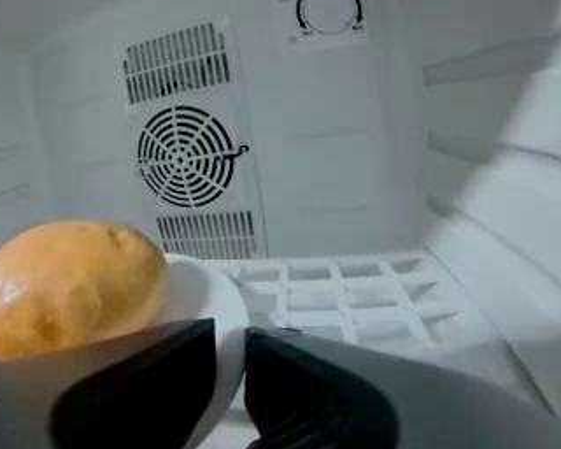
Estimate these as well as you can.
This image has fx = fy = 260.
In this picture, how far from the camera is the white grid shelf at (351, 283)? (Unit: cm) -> 17.1
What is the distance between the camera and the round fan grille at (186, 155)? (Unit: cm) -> 17.9
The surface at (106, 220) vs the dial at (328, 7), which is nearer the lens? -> dial at (328, 7)
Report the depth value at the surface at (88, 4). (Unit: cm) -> 12.8
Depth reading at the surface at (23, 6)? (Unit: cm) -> 9.3
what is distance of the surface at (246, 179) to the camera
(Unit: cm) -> 20.1
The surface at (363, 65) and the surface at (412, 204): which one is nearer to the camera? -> surface at (363, 65)
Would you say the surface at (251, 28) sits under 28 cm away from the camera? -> yep
